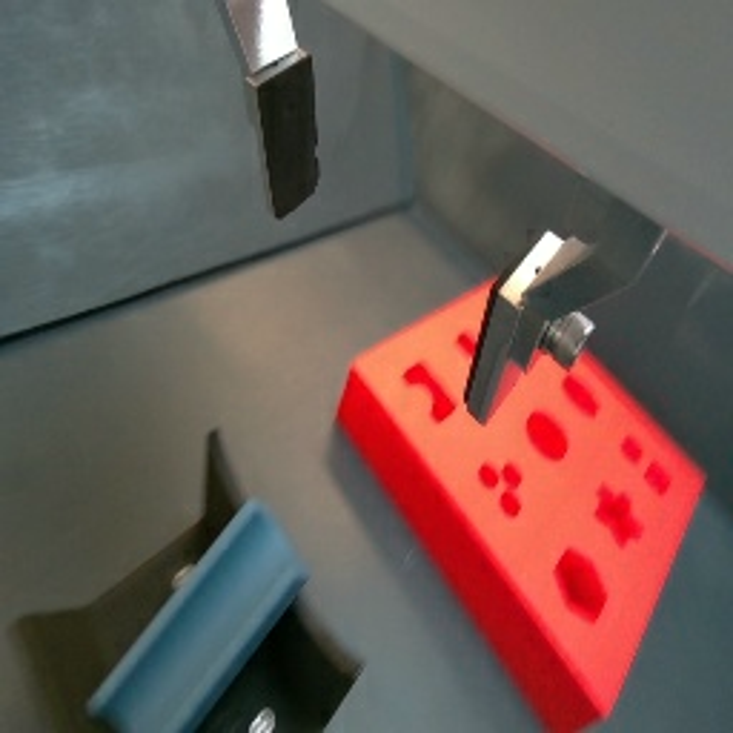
The surface at (273, 439) appears at a camera distance of 34.3 cm.
The surface at (241, 347) appears at a camera distance of 38.2 cm.
The surface at (350, 204) appears at a camera distance of 53.5 cm.
The surface at (393, 256) appears at a camera distance of 52.9 cm.
The surface at (453, 219) appears at a camera distance of 58.6 cm.
